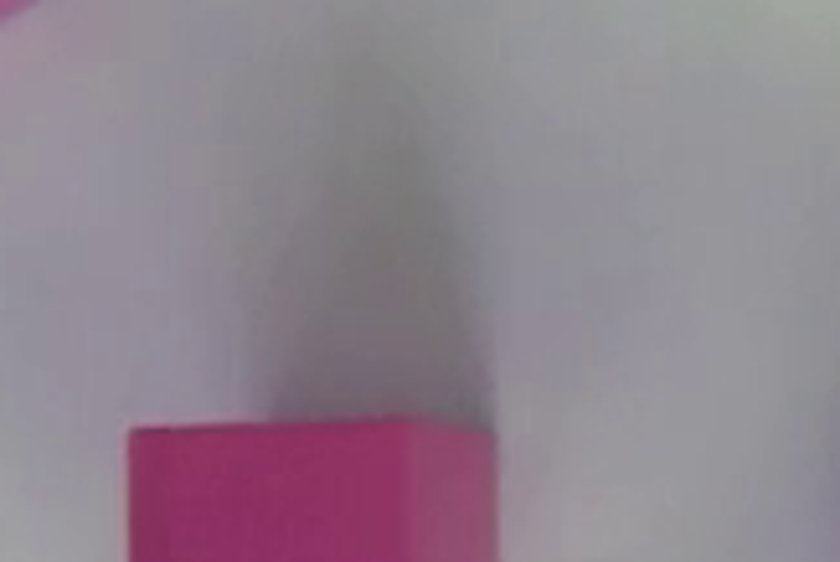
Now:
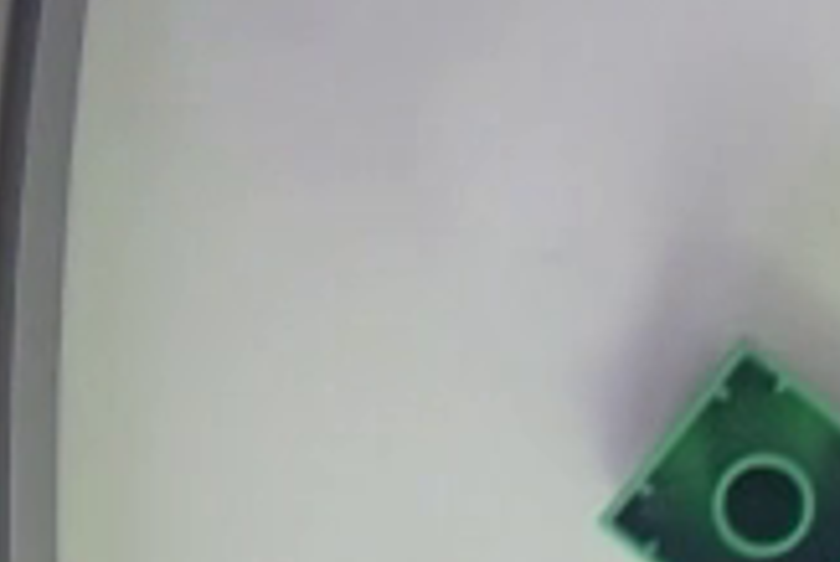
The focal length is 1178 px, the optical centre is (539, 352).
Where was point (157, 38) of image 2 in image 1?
out of view
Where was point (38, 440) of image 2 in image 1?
out of view
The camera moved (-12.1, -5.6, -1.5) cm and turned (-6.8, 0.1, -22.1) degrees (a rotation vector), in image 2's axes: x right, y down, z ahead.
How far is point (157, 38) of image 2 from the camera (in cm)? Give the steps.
In image 1: out of view, so can't triangulate
Estimated depth: about 19.7 cm
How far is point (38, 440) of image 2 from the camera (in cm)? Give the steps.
In image 1: out of view, so can't triangulate
Estimated depth: about 18.8 cm
